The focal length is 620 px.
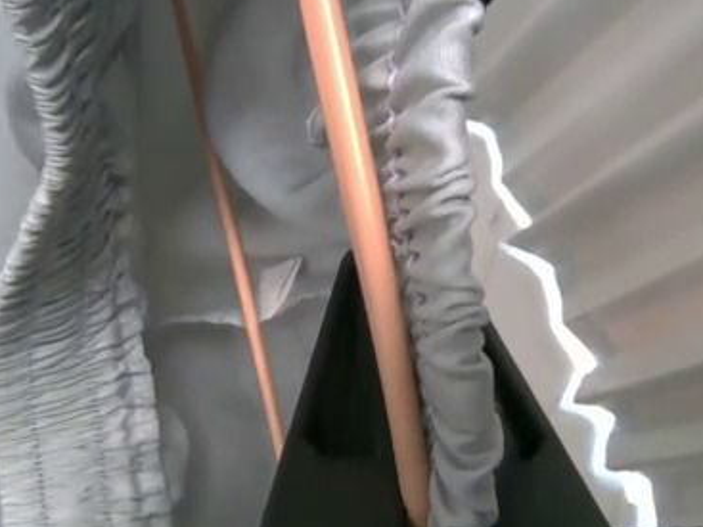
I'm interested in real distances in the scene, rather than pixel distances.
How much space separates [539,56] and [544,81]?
61 millimetres

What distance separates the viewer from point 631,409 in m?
1.398

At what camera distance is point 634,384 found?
1.354m

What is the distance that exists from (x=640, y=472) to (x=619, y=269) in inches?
18.27

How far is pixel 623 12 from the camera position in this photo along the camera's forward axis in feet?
4.344

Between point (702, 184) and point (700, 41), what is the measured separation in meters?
0.271

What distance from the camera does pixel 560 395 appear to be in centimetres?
148.4

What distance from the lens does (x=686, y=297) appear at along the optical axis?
4.223 feet

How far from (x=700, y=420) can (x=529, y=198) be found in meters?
0.659

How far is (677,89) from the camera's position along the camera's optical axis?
1.244 metres

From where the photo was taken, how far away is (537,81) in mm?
1550

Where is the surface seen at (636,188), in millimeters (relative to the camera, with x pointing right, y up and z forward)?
(613, 161, 1349)

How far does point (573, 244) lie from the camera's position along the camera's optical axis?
59.87 inches

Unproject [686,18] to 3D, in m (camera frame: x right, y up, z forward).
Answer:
(0.642, 0.470, 1.206)

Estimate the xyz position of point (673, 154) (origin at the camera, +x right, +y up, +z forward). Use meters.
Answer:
(0.650, 0.221, 1.267)

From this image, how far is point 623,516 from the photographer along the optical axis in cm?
140.8
